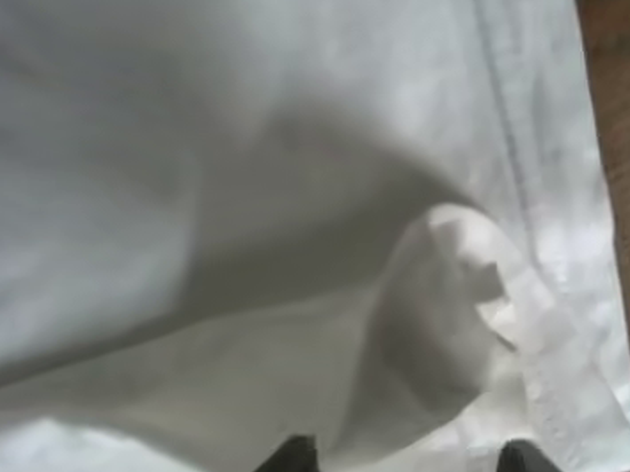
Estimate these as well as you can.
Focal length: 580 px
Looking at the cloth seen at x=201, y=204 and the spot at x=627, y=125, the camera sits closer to the spot at x=627, y=125.
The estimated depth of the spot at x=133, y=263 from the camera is 16 cm.
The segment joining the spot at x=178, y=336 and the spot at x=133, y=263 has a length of 2 cm.
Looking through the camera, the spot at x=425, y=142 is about 13 cm away.
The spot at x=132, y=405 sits 17 cm from the camera.
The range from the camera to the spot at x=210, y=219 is 15 cm.
